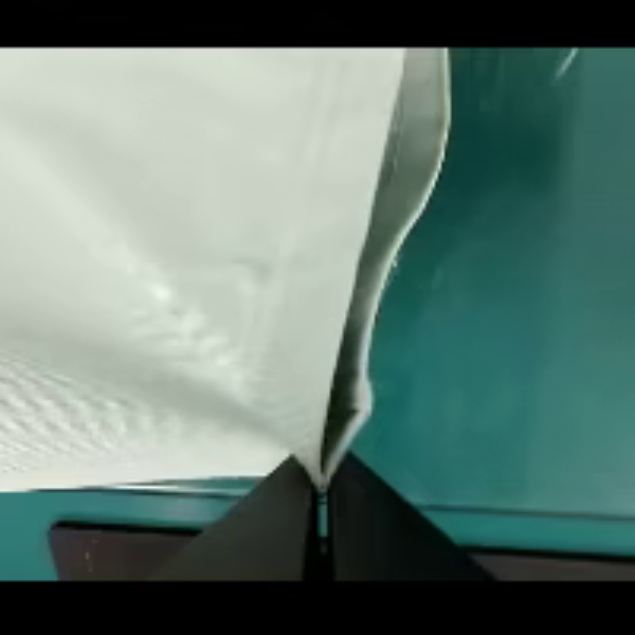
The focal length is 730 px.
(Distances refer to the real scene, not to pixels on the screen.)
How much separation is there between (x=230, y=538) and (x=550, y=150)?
7.13 inches

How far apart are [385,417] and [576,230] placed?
0.102m

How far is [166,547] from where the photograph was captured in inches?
13.35

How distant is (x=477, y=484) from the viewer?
1.001 feet

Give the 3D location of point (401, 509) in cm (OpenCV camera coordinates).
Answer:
(1.5, 3.3, 12.6)

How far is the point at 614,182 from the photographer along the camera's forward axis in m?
0.246

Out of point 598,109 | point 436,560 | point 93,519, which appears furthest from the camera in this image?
point 93,519

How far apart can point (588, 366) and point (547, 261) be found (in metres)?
0.046

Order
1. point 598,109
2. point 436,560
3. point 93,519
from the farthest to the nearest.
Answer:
point 93,519, point 598,109, point 436,560

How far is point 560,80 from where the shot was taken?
0.236m

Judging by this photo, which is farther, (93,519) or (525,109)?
(93,519)

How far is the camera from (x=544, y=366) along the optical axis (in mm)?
278

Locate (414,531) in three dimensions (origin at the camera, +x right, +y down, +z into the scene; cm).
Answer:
(1.6, 3.5, 11.7)

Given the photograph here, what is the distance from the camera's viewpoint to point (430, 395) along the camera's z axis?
0.951 feet

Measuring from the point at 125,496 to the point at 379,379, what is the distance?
0.135 m

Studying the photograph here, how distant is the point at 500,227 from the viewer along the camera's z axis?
25.6cm

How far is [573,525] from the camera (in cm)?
30.8

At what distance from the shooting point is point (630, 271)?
0.258 metres

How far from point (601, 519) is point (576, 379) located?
0.227 feet

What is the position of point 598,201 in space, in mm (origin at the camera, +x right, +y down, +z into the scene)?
(93, -38, 249)

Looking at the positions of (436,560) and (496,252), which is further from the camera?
(496,252)

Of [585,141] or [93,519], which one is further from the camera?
[93,519]
